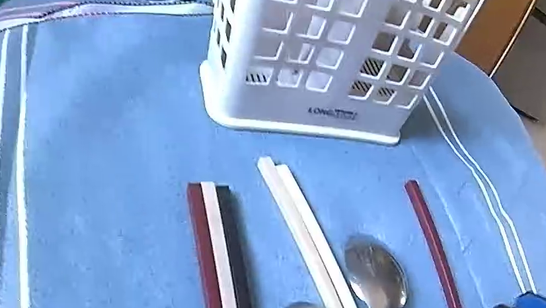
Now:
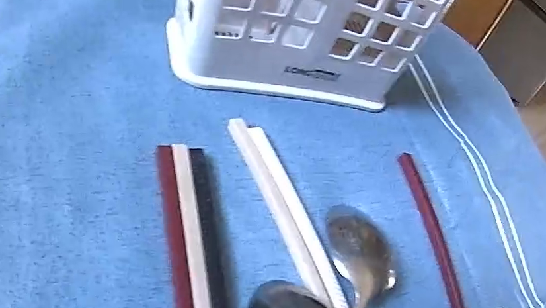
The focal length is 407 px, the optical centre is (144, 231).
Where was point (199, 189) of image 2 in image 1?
[227, 222]
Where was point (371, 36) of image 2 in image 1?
[386, 78]
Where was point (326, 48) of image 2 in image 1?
[345, 90]
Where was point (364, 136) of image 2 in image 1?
[380, 169]
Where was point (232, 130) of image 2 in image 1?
[261, 167]
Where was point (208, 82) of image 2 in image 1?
[239, 123]
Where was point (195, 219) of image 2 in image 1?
[230, 248]
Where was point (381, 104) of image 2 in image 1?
[396, 138]
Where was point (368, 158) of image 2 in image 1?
[383, 190]
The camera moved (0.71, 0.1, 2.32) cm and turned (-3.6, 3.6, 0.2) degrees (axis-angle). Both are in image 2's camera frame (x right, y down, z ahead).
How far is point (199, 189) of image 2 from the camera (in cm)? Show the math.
Same point in image 1: (227, 222)
Lens distortion: small
Corrected for the turn = (227, 222) rotated by (3.6, -3.6, -0.2) degrees = (201, 196)
Disparity in y = 196 - 189 = 7 px, too small to triangulate
Depth ≈ 17.3 cm
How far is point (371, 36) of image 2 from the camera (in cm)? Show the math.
Same point in image 1: (386, 78)
Lens distortion: too large to triangulate
Depth ≈ 16.7 cm
